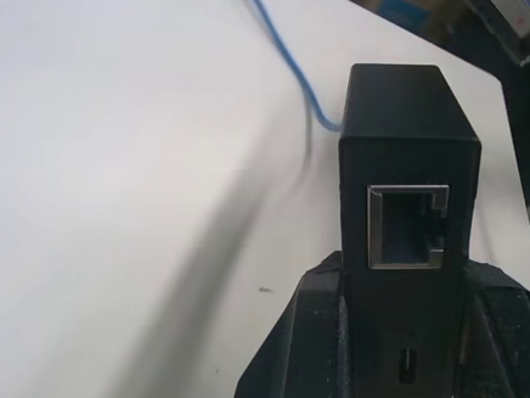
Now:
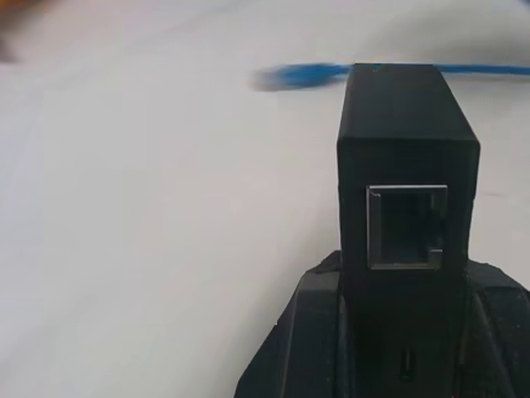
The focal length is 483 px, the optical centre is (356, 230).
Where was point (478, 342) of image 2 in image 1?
on the gripper
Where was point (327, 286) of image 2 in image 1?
on the gripper
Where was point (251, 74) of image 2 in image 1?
out of view
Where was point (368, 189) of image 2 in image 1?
moved
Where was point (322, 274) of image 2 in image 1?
on the gripper
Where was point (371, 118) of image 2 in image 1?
on the gripper
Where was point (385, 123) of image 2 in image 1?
on the gripper
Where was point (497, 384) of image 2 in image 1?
on the gripper
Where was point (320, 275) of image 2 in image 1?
on the gripper
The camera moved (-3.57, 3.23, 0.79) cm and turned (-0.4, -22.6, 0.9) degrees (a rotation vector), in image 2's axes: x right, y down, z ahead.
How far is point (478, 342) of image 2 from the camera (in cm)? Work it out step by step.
Same point in image 1: it moves with the camera, so can't triangulate
Depth ≈ 7.3 cm
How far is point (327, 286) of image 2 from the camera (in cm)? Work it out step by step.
Same point in image 1: it moves with the camera, so can't triangulate
Depth ≈ 8.0 cm
